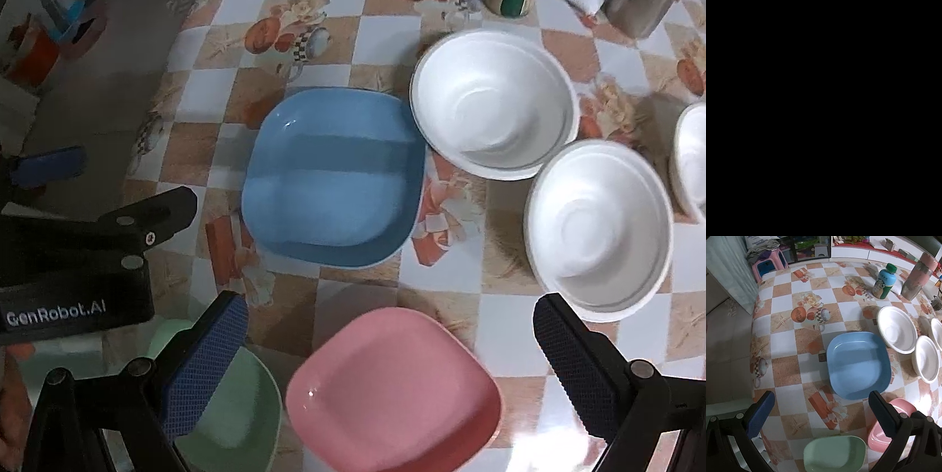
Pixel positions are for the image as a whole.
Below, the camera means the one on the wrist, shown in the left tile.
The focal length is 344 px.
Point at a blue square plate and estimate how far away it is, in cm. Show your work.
Position in the image: (335, 177)
Opposite edges: (318, 263), (351, 87)
Apparent span = √((351 − 318)² + (263 − 87)²) = 179 px
Actual span ≈ 14.0 cm
Depth = focal length × actual span ÷ apparent span = 344 × 14.0 ÷ 179 = 26.9 cm
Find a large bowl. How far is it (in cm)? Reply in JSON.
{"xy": [495, 101], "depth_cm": 27.9}
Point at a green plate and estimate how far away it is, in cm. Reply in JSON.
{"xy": [235, 417], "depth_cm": 22.7}
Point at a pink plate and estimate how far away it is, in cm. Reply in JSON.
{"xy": [394, 400], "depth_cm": 22.9}
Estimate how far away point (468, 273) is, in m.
0.249
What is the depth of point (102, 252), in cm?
8.1
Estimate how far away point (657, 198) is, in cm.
20.6
